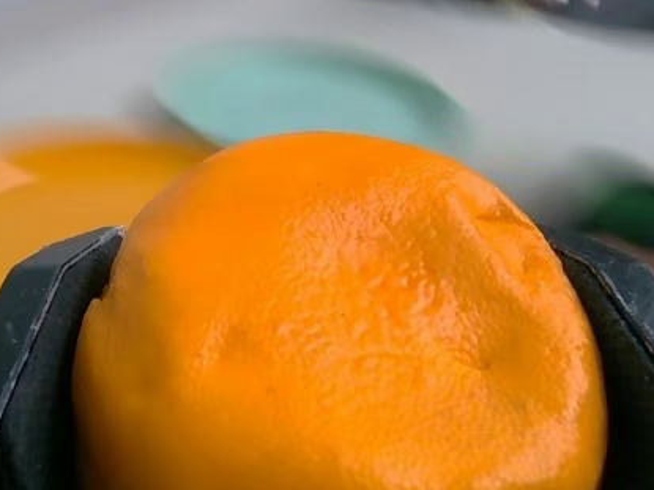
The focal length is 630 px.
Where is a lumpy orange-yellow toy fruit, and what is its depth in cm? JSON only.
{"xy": [339, 367], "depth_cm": 6.1}
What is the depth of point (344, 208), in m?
0.072
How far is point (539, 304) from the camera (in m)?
0.068
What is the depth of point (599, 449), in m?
0.064
